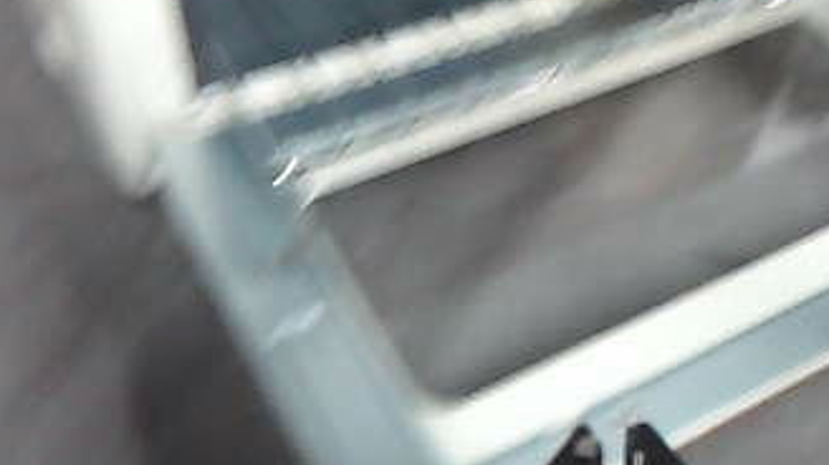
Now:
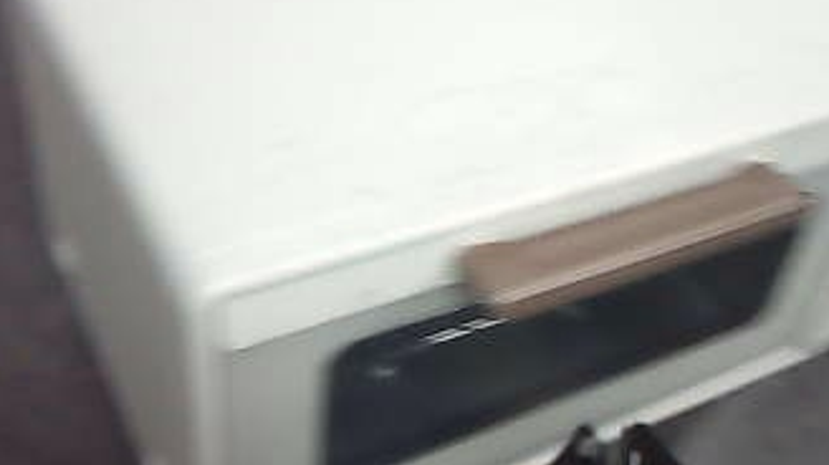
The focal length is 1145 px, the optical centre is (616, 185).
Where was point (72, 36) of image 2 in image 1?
out of view
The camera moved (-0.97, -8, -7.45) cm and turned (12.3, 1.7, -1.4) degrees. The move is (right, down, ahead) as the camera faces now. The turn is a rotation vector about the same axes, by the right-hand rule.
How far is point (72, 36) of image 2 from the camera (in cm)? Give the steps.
In image 1: out of view, so can't triangulate
Depth ≈ 37.3 cm
